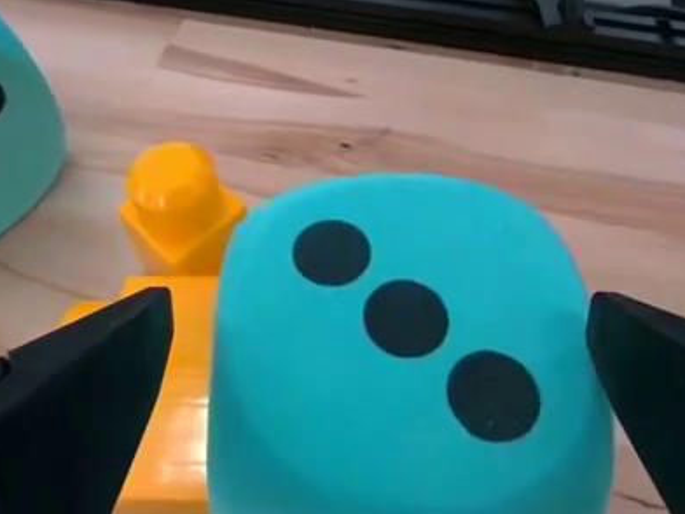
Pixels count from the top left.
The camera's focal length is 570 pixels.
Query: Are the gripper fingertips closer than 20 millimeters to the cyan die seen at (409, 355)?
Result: yep
